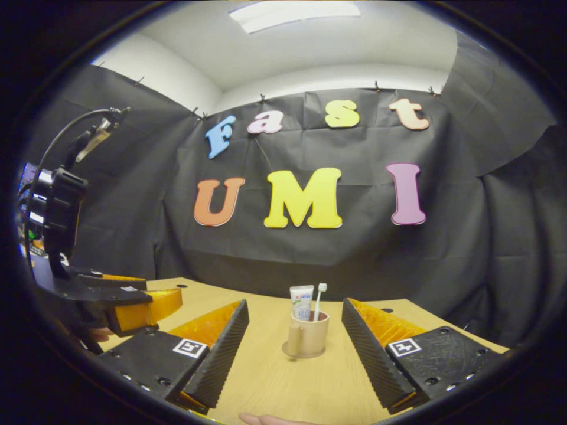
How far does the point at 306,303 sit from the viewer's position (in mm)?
310

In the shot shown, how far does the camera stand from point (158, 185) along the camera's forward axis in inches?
44.79

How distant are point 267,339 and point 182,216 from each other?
3.218 feet

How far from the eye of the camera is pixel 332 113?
3.153 feet

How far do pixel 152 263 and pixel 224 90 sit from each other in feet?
9.09

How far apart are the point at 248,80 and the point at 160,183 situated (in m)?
2.11

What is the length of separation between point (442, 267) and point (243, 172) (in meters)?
1.12

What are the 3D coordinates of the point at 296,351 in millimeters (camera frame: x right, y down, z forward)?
(18, 297, 263)

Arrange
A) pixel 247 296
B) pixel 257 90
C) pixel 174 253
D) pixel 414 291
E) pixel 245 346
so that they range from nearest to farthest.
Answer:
pixel 245 346
pixel 414 291
pixel 247 296
pixel 174 253
pixel 257 90

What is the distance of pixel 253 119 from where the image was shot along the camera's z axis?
117.5cm

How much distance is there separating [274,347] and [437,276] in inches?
26.12

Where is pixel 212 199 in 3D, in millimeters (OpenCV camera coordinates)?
(-420, -86, 1055)

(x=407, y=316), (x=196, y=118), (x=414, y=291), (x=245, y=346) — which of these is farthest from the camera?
(x=196, y=118)

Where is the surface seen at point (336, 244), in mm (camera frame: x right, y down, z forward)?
(214, 146, 737)

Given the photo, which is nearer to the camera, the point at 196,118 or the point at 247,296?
the point at 247,296

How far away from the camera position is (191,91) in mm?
1719

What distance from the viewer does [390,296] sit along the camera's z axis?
596 millimetres

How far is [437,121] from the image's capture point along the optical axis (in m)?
0.66

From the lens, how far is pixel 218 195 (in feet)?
3.45

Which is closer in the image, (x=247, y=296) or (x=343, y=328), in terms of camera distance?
(x=343, y=328)

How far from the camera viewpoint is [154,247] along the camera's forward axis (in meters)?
1.05

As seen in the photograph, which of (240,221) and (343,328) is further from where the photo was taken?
(240,221)

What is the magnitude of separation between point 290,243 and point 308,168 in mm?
420
